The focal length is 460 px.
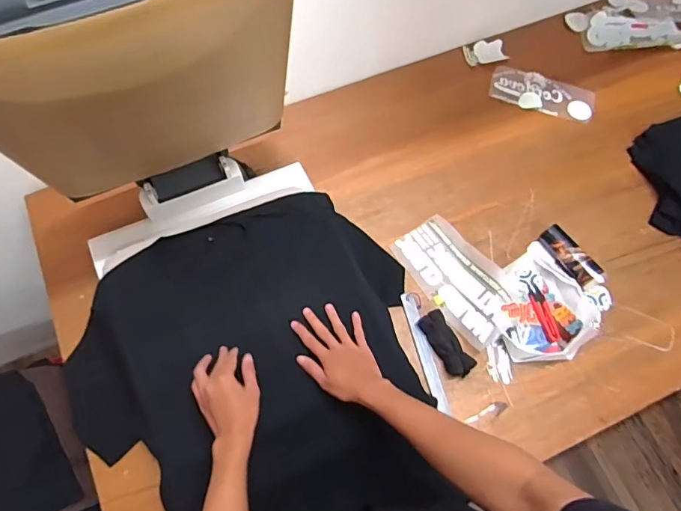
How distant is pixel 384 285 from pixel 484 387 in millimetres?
265

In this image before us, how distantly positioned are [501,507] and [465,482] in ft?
0.154

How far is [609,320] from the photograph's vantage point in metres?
0.905

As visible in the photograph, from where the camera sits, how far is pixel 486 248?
96.4 cm

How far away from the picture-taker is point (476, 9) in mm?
1106

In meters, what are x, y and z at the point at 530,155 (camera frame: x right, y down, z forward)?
(0.424, -0.219, 1.058)

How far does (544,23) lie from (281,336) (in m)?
1.120

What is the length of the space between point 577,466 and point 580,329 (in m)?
0.957

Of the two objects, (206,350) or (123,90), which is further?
(206,350)

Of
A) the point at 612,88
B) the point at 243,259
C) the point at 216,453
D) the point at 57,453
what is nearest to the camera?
the point at 216,453

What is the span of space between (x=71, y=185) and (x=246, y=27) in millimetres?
406

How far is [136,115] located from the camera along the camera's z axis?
27.00 inches

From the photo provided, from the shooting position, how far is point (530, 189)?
3.322 feet

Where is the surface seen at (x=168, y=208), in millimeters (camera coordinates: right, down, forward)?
(-309, -81, 831)

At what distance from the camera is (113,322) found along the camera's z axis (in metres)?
0.742

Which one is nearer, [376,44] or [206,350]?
[206,350]

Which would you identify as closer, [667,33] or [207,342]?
[207,342]

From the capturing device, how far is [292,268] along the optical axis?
2.560 ft

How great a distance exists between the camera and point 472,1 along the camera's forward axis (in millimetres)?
1090

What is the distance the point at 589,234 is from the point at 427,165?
1.248 feet

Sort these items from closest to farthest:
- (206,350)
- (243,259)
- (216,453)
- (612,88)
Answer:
(216,453) → (206,350) → (243,259) → (612,88)

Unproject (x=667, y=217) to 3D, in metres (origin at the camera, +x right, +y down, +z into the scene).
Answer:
(0.695, -0.077, 0.996)

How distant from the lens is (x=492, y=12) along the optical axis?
110.7cm
